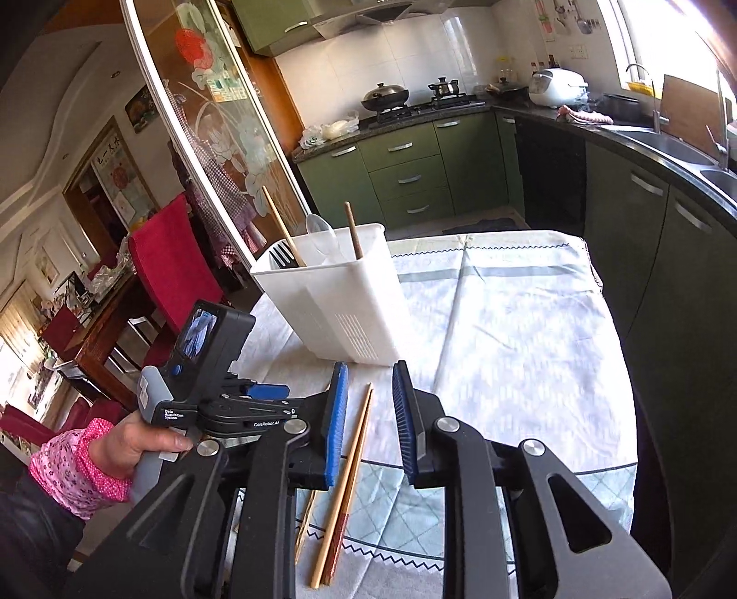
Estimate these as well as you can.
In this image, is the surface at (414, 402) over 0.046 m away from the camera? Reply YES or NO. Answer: YES
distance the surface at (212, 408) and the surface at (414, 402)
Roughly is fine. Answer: 17 cm
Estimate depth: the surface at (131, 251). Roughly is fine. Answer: 74 cm
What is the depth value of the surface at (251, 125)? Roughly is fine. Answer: 120 cm
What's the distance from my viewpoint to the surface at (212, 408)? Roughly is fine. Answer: 19 cm
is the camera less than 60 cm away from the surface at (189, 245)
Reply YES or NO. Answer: NO
